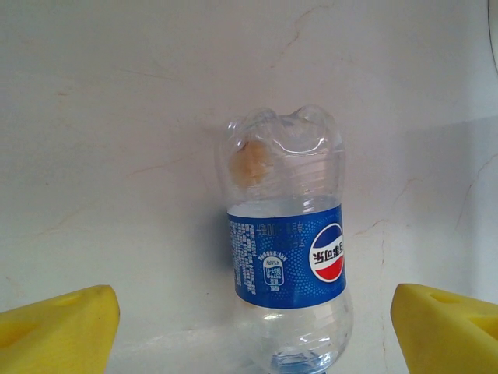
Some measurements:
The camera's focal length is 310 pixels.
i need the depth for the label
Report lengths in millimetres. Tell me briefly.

Estimated at 130 mm.

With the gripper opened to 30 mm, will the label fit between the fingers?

no

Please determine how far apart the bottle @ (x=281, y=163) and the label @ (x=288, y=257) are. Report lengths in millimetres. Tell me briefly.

roughly 41 mm

